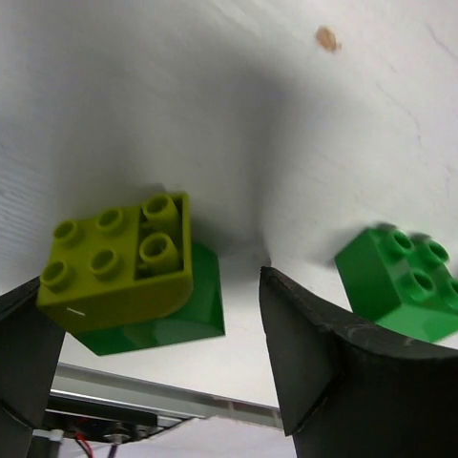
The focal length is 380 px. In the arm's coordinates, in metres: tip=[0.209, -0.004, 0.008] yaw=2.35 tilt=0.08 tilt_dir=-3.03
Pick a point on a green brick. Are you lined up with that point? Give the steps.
Green brick: pixel (118, 271)
Where the gripper would land: (164, 274)
Gap right in the picture ≈ -0.012 m
Gap up in the picture ≈ 0.042 m
Picture right, in the arm's axes = (cos(yaw), sin(yaw)) = (cos(2.35), sin(2.35)) = (-0.703, 0.711)
Picture up, in the arm's axes = (-sin(yaw), cos(yaw)) = (-0.711, -0.703)
Move = gap right · picture right + gap up · picture up = -0.012 · (-0.703, 0.711) + 0.042 · (-0.711, -0.703) = (-0.021, -0.038) m
New position = tip + move = (0.209, -0.004) + (-0.021, -0.038) = (0.188, -0.042) m
Length of the move = √((-0.021)² + (-0.038)²) = 0.043 m
Lined up (within 0.02 m)? 0.043 ≥ 0.02, so no
